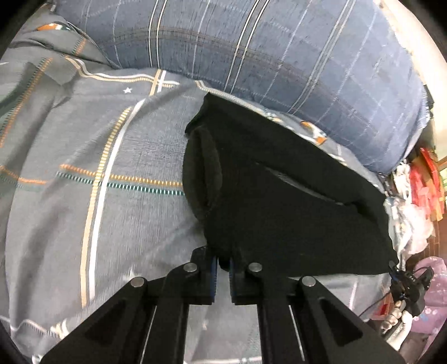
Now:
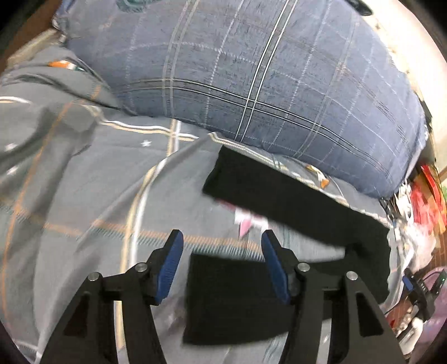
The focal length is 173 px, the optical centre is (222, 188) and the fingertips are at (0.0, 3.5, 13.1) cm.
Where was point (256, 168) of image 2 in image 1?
[246, 115]
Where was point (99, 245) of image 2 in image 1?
[65, 191]
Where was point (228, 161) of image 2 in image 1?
[214, 106]
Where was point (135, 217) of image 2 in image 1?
[106, 161]
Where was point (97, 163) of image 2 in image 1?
[75, 112]
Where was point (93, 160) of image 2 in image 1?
[71, 110]
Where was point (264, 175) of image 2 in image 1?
[254, 122]
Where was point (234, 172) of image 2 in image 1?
[221, 117]
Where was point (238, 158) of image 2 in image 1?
[225, 104]
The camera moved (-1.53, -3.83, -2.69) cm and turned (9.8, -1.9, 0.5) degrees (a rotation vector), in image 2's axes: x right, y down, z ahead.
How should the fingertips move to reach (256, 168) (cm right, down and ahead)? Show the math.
Match in image 1: (246, 115)
Lens distortion: too large to triangulate
Estimated depth ≈ 27.7 cm
Right of the camera ≈ 5.7 cm
Down from the camera ≈ -3.3 cm
From the fingertips = (right, down, depth) - fingertips = (5.7, -3.3, 27.7) - (0.0, 3.5, 13.1) = (5.7, -6.8, 14.6) cm
Between the fingers? no
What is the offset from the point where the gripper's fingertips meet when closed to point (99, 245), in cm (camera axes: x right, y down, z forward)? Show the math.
Match in image 1: (65, 191)
Lens distortion: too large to triangulate
Estimated depth ≈ 15.1 cm
Right of the camera ≈ -14.0 cm
Down from the camera ≈ 6.5 cm
From the fingertips = (right, down, depth) - fingertips = (-14.0, 6.5, 15.1) - (0.0, 3.5, 13.1) = (-14.0, 3.0, 2.0) cm
Between the fingers? no
